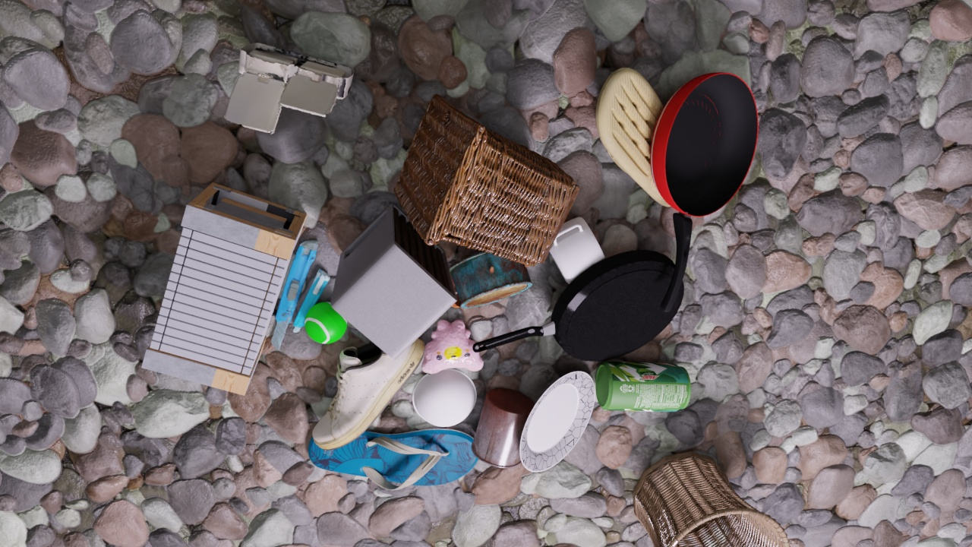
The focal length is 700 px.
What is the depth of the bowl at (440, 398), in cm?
117.8
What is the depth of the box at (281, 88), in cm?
91.8
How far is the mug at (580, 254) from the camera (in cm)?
107.9
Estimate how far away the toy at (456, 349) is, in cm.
114.1
